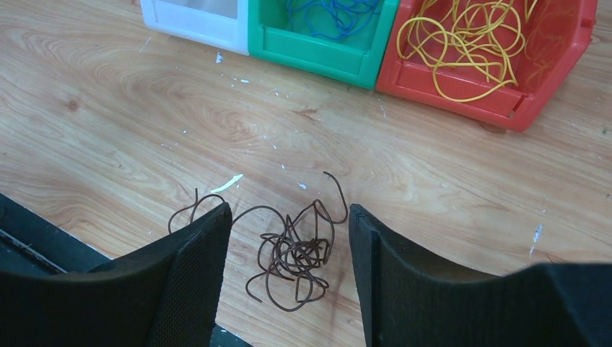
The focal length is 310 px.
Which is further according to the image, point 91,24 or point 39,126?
point 91,24

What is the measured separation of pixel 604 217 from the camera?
0.237 metres

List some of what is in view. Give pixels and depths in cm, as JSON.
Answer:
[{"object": "green bin", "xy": [317, 54], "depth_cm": 26.5}, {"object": "red bin", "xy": [549, 94], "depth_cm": 21.5}]

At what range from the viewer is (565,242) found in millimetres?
237

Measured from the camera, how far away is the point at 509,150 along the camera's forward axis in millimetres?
260

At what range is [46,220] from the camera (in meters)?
0.311

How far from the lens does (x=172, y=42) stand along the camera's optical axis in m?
0.342

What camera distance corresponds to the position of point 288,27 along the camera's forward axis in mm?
318

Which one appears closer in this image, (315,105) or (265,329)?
(265,329)

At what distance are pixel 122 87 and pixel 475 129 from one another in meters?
0.359

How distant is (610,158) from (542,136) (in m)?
0.050

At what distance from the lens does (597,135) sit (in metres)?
0.253

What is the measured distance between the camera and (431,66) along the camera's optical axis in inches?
9.37

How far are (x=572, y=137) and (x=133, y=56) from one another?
1.427ft

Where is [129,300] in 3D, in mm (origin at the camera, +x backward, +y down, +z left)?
(-60, 25, 34)

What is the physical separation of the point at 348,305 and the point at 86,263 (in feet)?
0.848

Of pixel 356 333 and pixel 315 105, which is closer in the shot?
pixel 356 333

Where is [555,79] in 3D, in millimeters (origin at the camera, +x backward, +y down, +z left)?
(-209, -62, -171)
